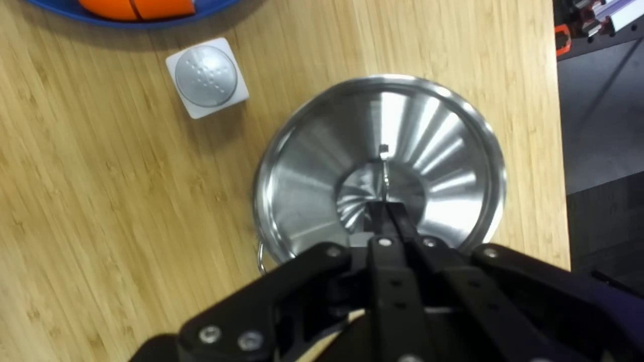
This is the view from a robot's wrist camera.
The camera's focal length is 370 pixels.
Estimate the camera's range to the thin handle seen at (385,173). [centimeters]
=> 17 cm
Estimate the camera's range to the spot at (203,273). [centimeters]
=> 28 cm
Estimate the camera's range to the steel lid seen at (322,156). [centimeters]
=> 18 cm
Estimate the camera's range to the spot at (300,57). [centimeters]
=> 26 cm
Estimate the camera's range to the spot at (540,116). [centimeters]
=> 30 cm
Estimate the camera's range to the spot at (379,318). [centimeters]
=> 8 cm
